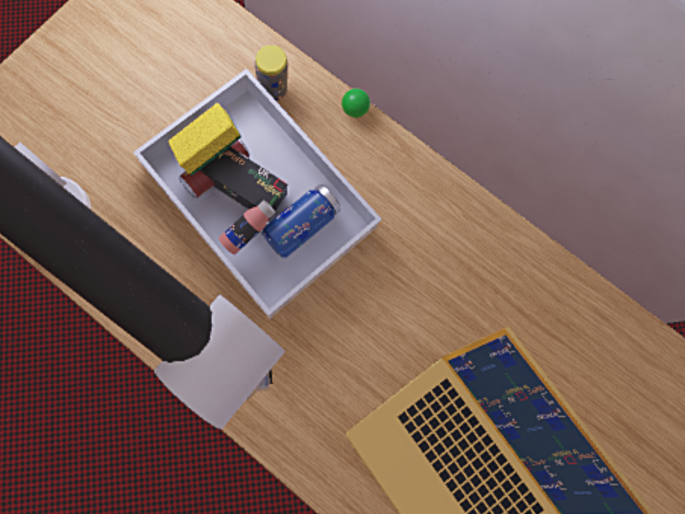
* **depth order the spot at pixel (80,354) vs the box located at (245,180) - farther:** The spot at pixel (80,354)
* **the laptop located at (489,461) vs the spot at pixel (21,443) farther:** The spot at pixel (21,443)
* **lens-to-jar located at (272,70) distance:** 1.112m
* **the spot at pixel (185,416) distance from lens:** 2.024m
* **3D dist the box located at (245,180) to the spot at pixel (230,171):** 0.032m
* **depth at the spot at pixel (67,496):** 1.954m
